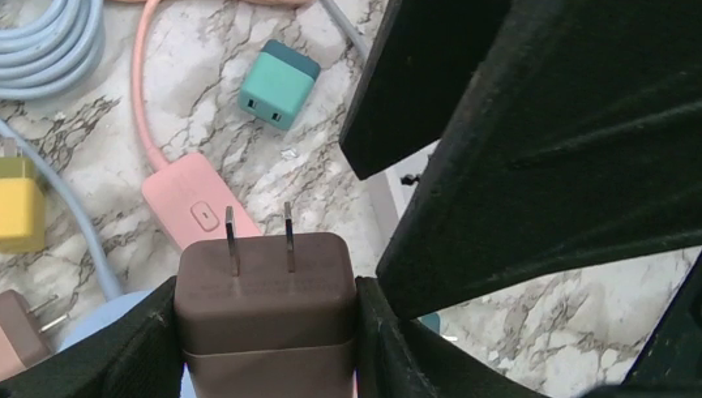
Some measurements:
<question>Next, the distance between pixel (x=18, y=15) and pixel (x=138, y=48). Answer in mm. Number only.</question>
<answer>80</answer>
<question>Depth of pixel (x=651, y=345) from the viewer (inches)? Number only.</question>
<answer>16.7</answer>
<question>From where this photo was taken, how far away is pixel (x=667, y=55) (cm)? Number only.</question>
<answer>8.8</answer>
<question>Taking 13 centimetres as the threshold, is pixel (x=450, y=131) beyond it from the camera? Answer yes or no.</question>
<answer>No.</answer>
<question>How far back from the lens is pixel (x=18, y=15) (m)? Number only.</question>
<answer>0.352</answer>
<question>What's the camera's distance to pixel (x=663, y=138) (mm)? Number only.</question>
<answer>96</answer>
